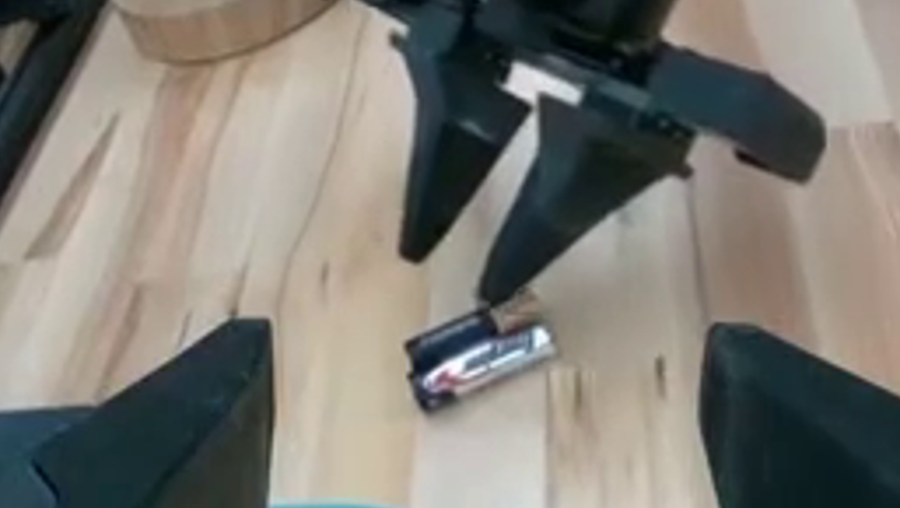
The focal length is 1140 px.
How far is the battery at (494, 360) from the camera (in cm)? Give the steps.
Real size ≈ 5.0 cm
Endpoints: (414, 394), (553, 336)
Size in pixels = √((553 - 414)² + (394 - 336)²) = 151 px
Distance from the camera = focal length · real size / size in pixels = 1140 · 5.0 / 151 = 37.7 cm
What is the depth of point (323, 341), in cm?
42.4
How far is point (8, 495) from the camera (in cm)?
6.9
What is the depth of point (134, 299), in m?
0.474
